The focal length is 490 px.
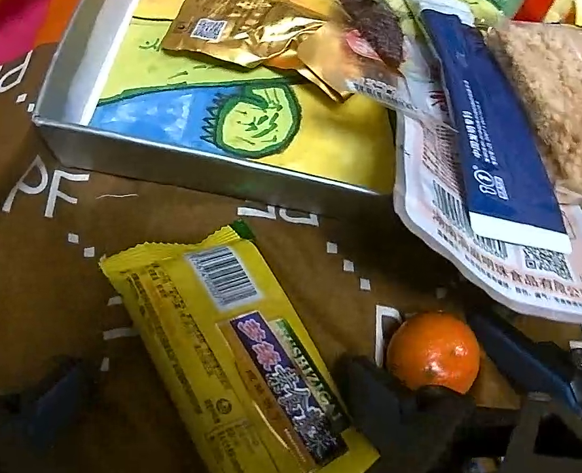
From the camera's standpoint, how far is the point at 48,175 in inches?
6.89

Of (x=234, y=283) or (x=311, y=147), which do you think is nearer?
(x=234, y=283)

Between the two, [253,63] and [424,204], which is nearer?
[424,204]

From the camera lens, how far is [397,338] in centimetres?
16.4

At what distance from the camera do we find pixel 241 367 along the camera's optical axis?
0.138m

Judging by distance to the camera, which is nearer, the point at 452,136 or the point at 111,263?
the point at 111,263

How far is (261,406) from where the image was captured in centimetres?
13.3

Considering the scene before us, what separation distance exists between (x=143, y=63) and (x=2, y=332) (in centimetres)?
13.5

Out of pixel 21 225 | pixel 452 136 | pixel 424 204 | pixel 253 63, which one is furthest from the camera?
pixel 253 63

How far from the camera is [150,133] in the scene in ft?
0.638

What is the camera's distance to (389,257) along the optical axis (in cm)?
18.8

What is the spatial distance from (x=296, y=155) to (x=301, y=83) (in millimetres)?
39

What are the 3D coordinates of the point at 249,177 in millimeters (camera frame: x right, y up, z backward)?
(-14, 21, -169)

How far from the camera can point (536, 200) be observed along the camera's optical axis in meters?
0.166

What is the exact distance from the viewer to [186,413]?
0.435ft

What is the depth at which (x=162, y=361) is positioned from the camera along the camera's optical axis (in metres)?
0.139

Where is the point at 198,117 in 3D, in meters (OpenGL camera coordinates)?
(-0.039, 0.051, -0.200)

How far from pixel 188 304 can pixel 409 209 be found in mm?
72

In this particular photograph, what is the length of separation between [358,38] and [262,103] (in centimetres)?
5.3

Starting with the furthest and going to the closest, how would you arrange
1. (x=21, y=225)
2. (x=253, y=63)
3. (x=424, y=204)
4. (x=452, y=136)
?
(x=253, y=63) > (x=452, y=136) > (x=21, y=225) > (x=424, y=204)

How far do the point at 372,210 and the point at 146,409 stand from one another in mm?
104

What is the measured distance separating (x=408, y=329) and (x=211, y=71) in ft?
0.456

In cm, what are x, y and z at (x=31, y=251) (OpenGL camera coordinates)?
(-9.1, -0.5, -15.4)
